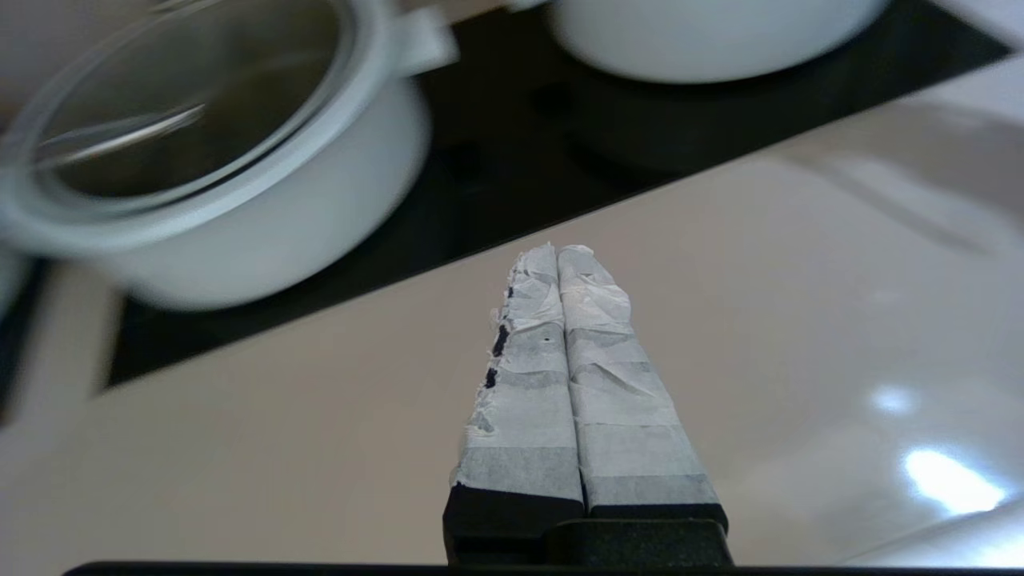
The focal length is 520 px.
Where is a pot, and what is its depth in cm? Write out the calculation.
Pixel: (652, 41)
Opposite edges: (558, 41), (844, 41)
Span in pixels = 844 - 558 = 286 px
Physical span: about 26.8 cm
Distance from the camera = focal length * physical span / span in pixels = 520 * 26.8 / 286 = 48.7 cm
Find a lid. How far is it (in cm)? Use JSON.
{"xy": [197, 97], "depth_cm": 50.2}
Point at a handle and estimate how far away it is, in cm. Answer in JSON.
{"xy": [428, 38], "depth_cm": 45.0}
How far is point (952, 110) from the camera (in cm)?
42.6
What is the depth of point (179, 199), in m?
0.346
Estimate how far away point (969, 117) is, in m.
0.419
